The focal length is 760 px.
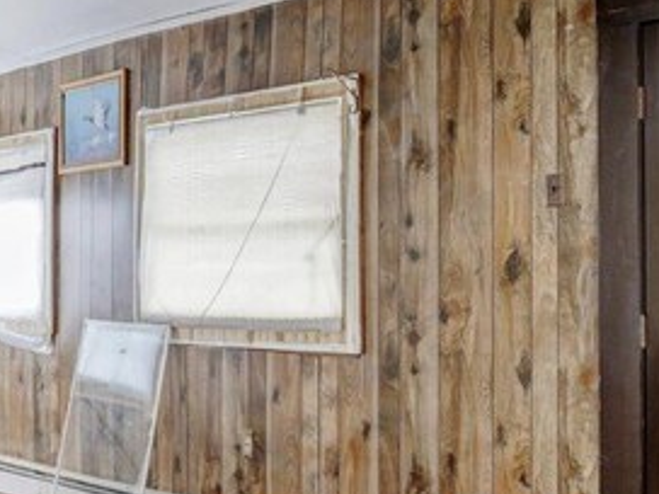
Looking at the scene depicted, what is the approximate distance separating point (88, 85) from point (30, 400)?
187 cm

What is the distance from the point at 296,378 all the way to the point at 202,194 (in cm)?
101

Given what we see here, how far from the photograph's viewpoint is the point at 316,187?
11.0 feet

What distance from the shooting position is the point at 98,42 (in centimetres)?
436

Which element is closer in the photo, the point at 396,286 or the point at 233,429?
the point at 396,286

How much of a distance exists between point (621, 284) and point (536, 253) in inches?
13.4

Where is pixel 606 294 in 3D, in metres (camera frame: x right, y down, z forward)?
(0.95, 0.16, 2.46)

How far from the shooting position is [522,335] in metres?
2.69

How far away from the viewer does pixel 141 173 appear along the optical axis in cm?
407

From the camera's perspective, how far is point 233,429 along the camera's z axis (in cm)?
367

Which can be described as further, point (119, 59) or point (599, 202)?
point (119, 59)

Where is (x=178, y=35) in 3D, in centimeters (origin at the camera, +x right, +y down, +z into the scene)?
(-73, -107, 397)

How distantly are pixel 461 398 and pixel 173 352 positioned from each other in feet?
5.48

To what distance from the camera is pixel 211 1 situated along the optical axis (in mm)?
3711

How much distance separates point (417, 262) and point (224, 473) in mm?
1482

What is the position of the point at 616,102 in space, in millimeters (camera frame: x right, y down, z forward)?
(980, -492, 2451)

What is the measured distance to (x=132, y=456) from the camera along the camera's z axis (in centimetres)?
404

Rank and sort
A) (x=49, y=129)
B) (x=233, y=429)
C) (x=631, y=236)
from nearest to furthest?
1. (x=631, y=236)
2. (x=233, y=429)
3. (x=49, y=129)

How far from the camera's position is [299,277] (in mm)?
3387

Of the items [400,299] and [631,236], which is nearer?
[631,236]

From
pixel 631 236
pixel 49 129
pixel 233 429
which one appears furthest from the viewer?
pixel 49 129

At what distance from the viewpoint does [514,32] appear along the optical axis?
2.73 m

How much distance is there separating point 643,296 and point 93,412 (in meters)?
3.03
